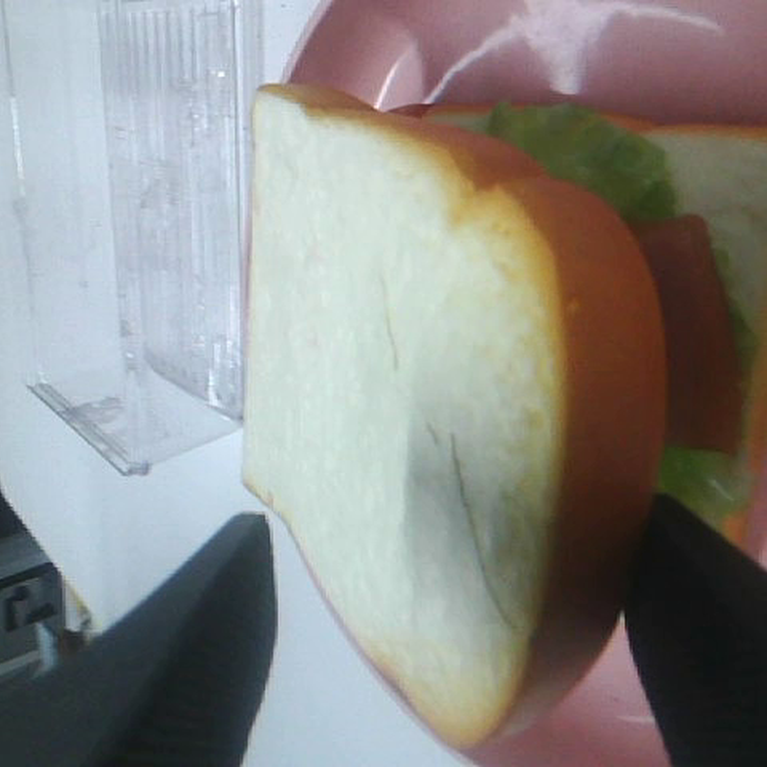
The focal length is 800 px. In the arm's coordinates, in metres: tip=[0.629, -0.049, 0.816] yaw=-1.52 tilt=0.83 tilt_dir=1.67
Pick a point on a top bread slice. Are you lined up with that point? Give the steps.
Top bread slice: at (454, 427)
Spot straight below the gripper: (436, 562)
Offset right in the picture ≈ 0.000 m
Offset up in the picture ≈ 0.022 m
Picture right, in the arm's axes = (cos(yaw), sin(yaw)) = (cos(-1.52), sin(-1.52)) = (0.051, -0.999)
Picture up, in the arm's axes = (-sin(yaw), cos(yaw)) = (0.999, 0.051)
Move = offset right · picture right + offset up · picture up = 0.000 · (0.051, -0.999) + 0.022 · (0.999, 0.051) = (0.022, 0.001) m
New position = tip + move = (0.629, -0.049) + (0.022, 0.001) = (0.651, -0.048) m
Distance to move = √(0.022² + 0.001²) = 0.022 m
Lined up (within 0.02 m)? 0.022 ≥ 0.02, so no
